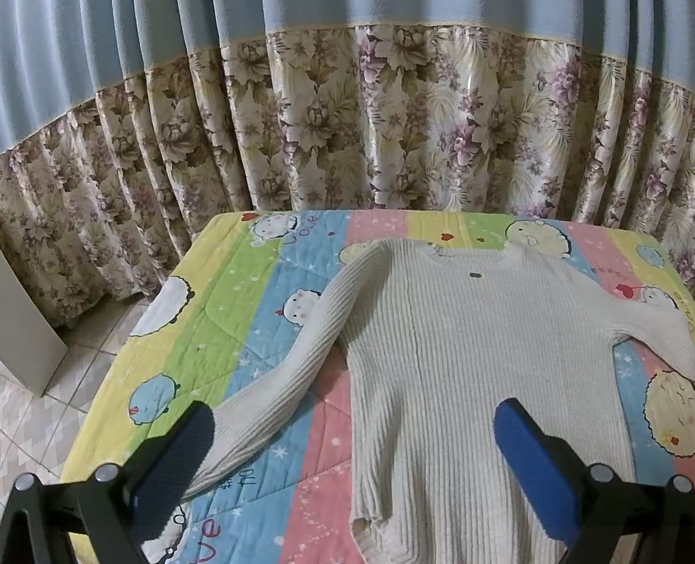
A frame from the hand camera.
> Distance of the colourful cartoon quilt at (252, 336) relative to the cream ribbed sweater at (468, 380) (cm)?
28.6
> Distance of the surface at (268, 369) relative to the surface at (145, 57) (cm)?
82.6
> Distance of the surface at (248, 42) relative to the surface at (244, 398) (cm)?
78.9
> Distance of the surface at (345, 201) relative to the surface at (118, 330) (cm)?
119.2
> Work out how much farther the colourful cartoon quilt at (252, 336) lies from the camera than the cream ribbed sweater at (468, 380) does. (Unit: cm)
9.1
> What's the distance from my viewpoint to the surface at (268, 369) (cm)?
40.5
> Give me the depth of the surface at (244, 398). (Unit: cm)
35.1
